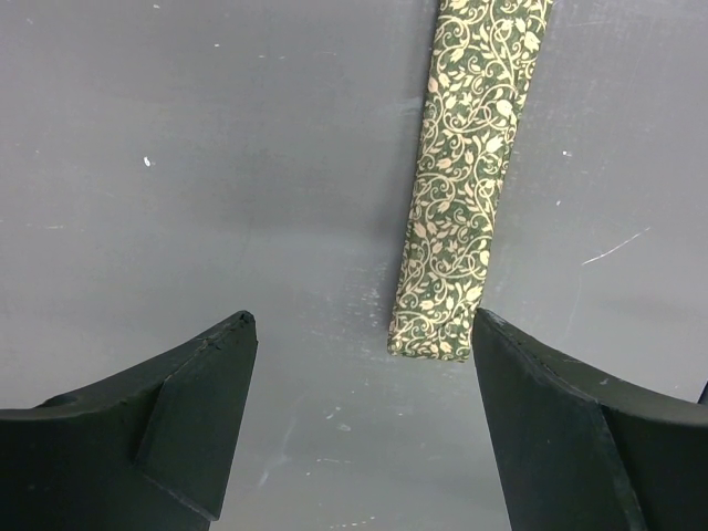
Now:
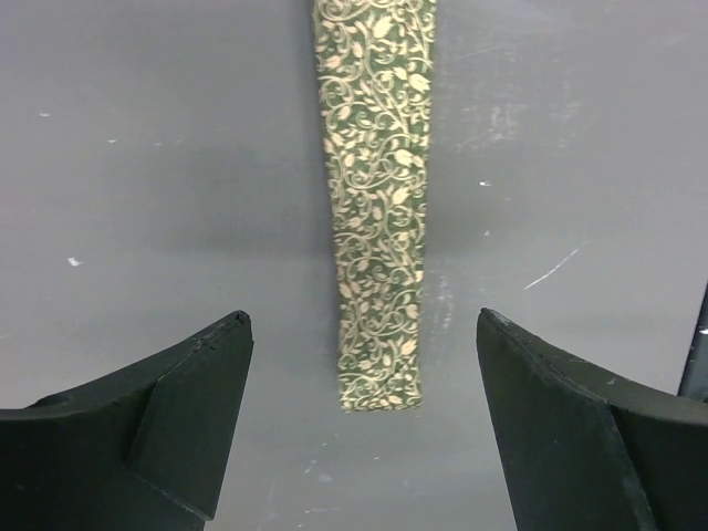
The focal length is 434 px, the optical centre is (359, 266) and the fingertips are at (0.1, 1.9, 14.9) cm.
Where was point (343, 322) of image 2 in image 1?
[412, 261]
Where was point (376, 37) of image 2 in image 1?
out of view
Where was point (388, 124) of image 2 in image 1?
[497, 73]
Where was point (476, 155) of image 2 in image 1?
[565, 124]
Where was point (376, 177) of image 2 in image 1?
[474, 123]
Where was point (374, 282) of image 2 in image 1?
[452, 224]
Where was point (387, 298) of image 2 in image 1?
[463, 241]
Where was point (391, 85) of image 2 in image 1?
[509, 35]
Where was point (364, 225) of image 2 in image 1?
[453, 167]
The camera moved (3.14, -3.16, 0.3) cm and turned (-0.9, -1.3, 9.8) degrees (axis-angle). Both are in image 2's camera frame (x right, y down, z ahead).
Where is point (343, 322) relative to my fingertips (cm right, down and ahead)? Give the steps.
Same point in image 1: (412, 261)
Lens distortion: small
With the camera's turn undone = (412, 261) rotated by (0.9, 1.3, -9.8) degrees = (420, 244)
Parallax in y = 244 - 322 = -78 px
Pixels from centre = 244 - 266 = -22 px
Depth = (focal length × move down - pixels from centre × move ahead) / parallax = (434 × (-3.16) - (-22) × 0.3) / (-78) = (-1371.44 - (-6.6)) / (-78) = -1364.84 / (-78) = 17.5 cm
Right of the camera = (x - centre x) × depth / focal length = (343 - 359) × 17.5 / 434 = -0.6 cm
Down from the camera = (y - centre y) × depth / focal length = (322 - 266) × 17.5 / 434 = 2.3 cm
From the fingertips = (right, down, depth) - fingertips = (-0.6, 2.3, 17.5) - (0.1, 1.9, 14.9) = (-0.7, 0.4, 2.6) cm
Would the fingertips close on that exact spot? no
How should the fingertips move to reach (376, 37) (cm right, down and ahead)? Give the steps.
Same point in image 1: out of view, so can't triangulate
Depth by eye ≈ 14.4 cm
Right of the camera = (x - centre x) × depth / focal length = (376 - 359) × 14.4 / 434 = 0.6 cm
Down from the camera = (y - centre y) × depth / focal length = (37 - 266) × 14.4 / 434 = -7.6 cm
From the fingertips = (right, down, depth) - fingertips = (0.6, -7.6, 14.4) - (0.1, 1.9, 14.9) = (0.5, -9.5, -0.5) cm
Would the fingertips close on that exact spot? no
